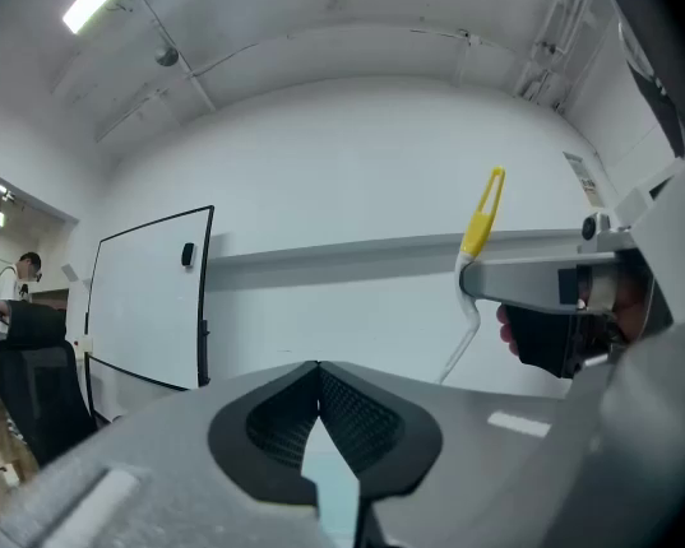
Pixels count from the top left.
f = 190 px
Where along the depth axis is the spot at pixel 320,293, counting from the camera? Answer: 42.4in
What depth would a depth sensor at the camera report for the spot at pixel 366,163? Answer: 42.8in
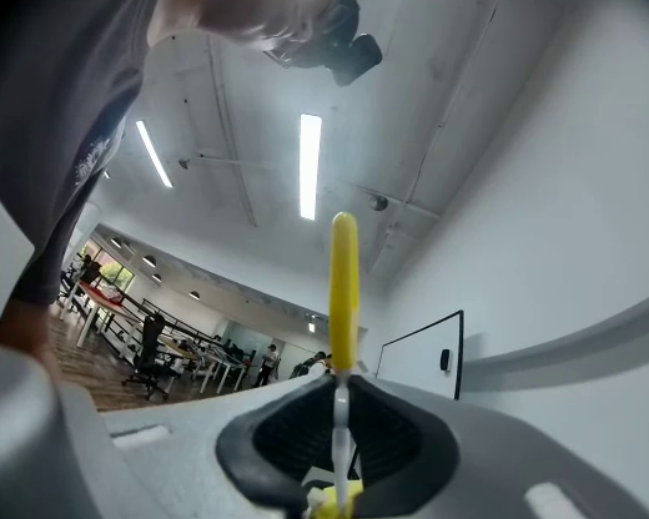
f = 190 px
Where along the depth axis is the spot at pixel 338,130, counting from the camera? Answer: 78.9in
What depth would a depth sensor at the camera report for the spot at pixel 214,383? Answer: 163.3in
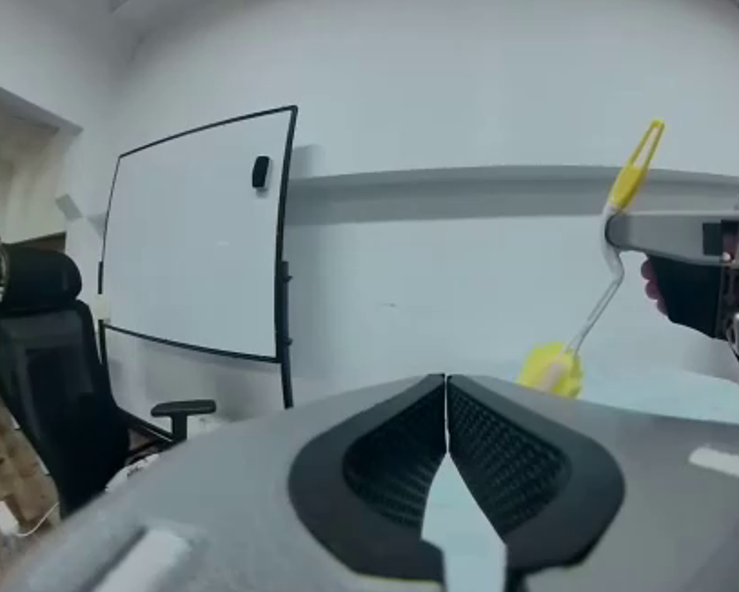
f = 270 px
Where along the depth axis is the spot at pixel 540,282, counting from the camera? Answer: 39.1in
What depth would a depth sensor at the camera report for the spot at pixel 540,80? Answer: 30.8in
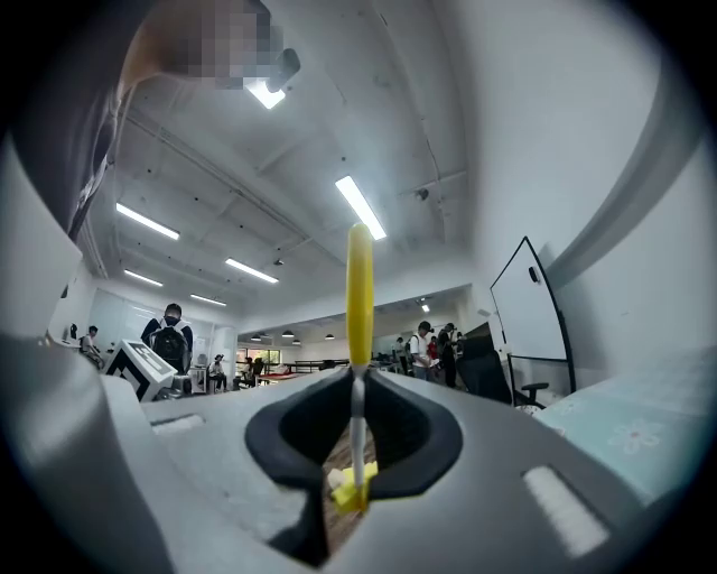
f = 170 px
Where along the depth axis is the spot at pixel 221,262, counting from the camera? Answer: 160.3in
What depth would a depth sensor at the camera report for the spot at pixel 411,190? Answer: 85.5in
